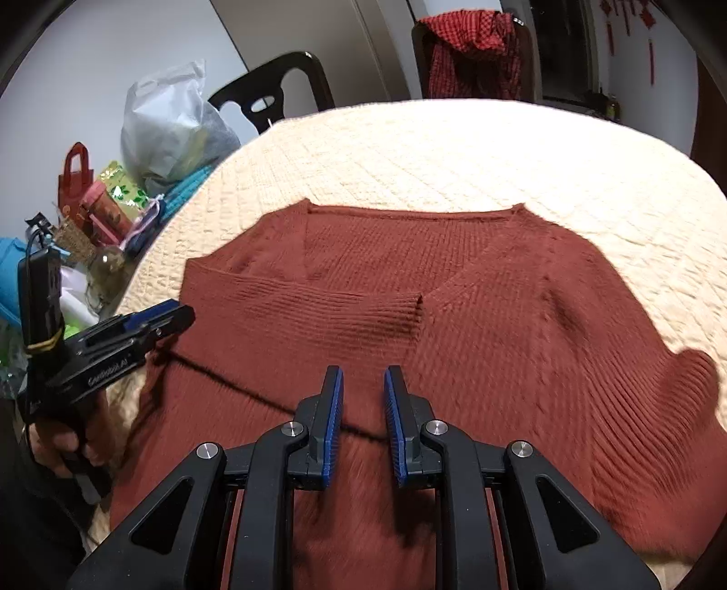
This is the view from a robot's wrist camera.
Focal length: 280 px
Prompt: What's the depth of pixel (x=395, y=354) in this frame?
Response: around 0.141 metres

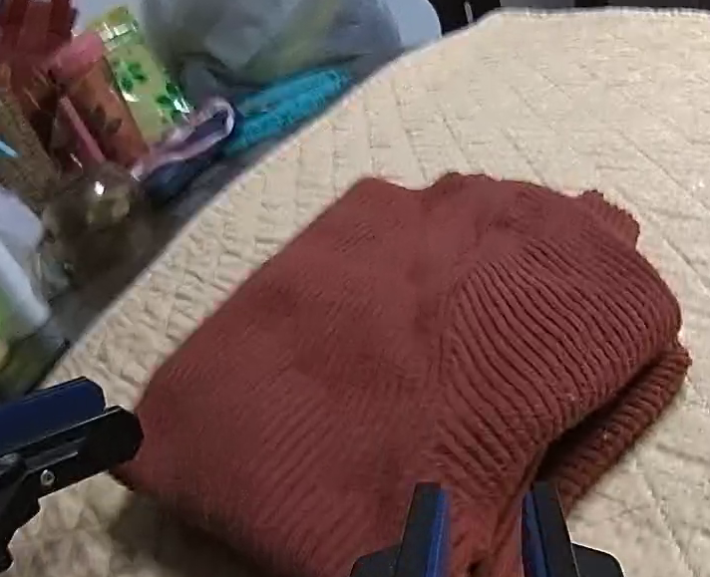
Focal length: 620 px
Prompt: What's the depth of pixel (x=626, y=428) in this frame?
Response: around 0.166 metres

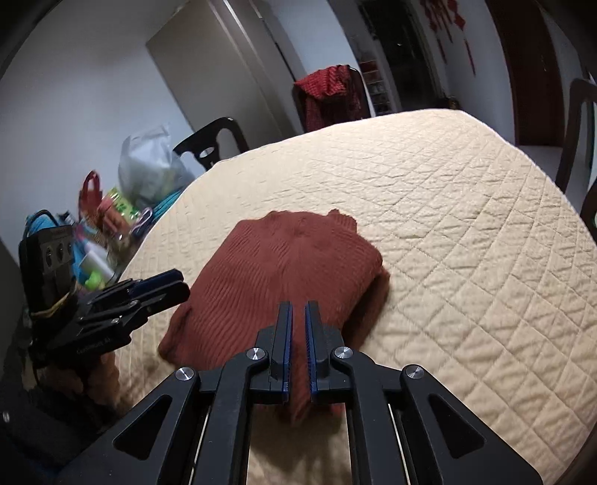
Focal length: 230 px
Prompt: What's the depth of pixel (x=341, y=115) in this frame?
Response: around 0.952 metres

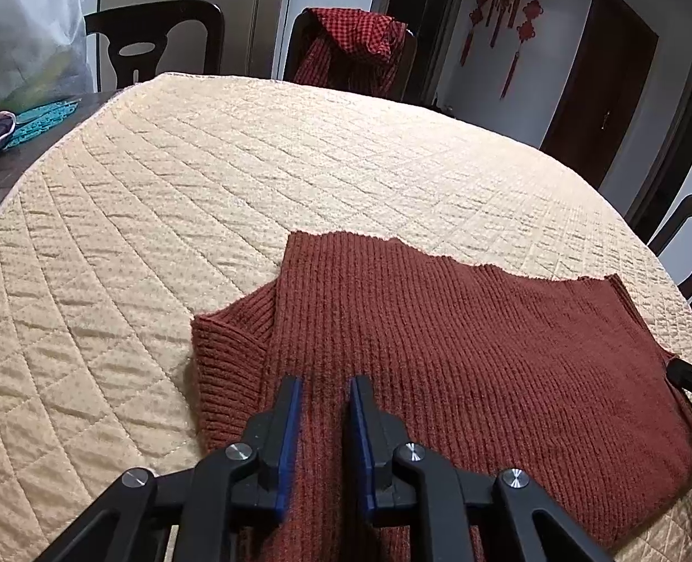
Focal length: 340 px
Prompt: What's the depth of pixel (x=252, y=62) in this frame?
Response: around 0.894 metres

